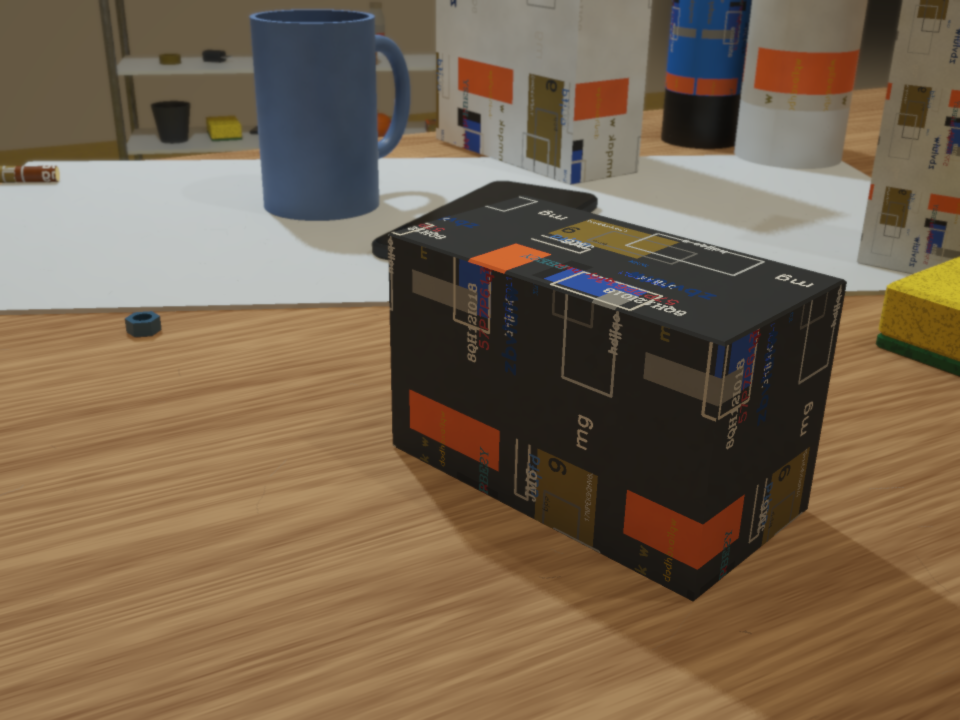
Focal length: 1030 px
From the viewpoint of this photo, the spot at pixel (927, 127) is 50 cm away.
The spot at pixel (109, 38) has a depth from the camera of 223 cm.
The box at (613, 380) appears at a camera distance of 28 cm.
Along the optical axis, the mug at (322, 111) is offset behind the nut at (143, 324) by 13 cm.
